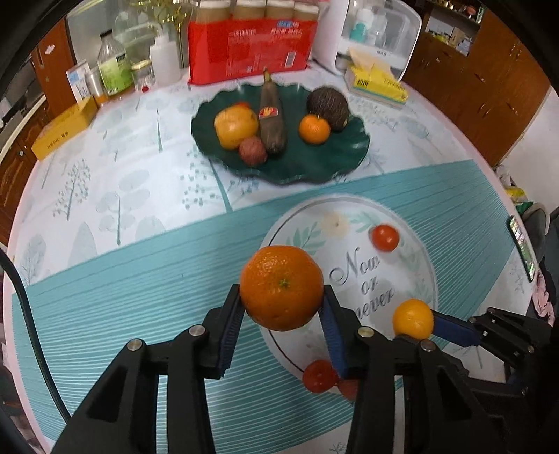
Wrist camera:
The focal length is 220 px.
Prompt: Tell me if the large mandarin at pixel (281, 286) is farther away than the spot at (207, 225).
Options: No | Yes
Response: No

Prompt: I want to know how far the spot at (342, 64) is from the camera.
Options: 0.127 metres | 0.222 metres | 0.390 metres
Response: 0.390 metres

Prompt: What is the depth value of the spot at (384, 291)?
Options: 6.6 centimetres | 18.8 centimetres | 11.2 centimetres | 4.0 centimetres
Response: 18.8 centimetres

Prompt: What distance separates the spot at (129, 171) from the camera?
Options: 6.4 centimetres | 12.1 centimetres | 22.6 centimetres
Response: 22.6 centimetres

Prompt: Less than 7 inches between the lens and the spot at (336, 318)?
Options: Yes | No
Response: Yes

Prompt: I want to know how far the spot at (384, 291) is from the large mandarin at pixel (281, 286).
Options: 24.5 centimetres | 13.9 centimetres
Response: 13.9 centimetres

